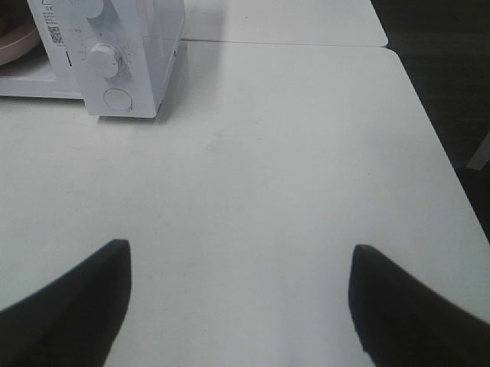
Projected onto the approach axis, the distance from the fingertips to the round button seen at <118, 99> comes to 405 mm.
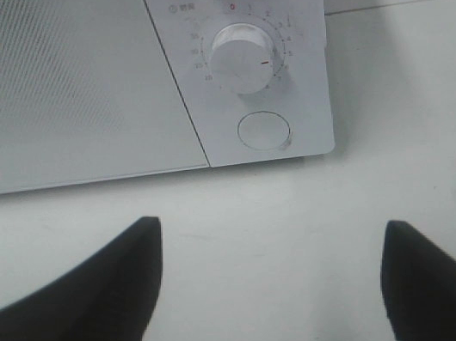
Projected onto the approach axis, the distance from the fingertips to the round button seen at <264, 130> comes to 170 mm.
